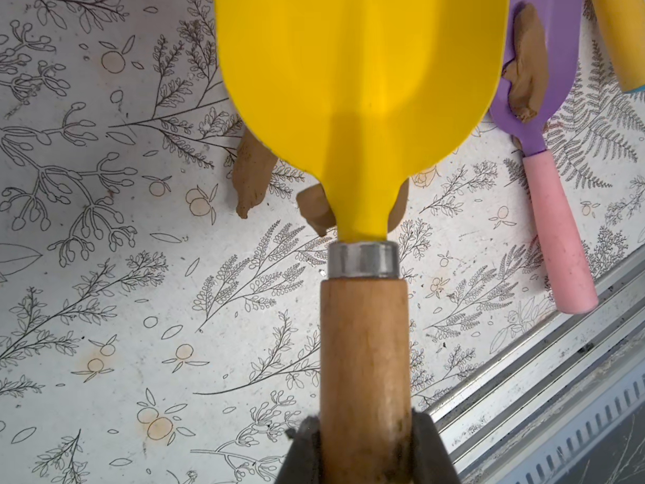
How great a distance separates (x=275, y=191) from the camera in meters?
0.194

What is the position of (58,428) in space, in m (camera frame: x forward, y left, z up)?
(0.197, 0.130, -0.087)

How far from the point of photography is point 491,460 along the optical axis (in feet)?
0.866

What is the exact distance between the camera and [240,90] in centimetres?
8.5

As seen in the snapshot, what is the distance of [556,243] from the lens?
21.4 centimetres

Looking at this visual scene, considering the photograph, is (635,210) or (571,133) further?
(635,210)

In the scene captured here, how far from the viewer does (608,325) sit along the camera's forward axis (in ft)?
0.888

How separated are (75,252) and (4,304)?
0.120ft

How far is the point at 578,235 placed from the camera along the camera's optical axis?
21.3 cm

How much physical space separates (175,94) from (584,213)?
27.6 centimetres

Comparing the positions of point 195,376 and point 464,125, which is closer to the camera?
point 464,125

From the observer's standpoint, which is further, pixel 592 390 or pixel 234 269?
pixel 592 390

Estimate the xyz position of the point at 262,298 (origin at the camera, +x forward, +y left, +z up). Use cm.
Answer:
(20.4, 3.2, -2.9)

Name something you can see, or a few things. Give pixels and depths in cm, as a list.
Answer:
- yellow hand trowel (364, 47): 8.9 cm

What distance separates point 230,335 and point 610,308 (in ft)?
0.954

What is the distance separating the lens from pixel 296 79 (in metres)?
0.090

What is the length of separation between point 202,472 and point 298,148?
0.666 ft

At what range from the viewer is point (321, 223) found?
0.306ft
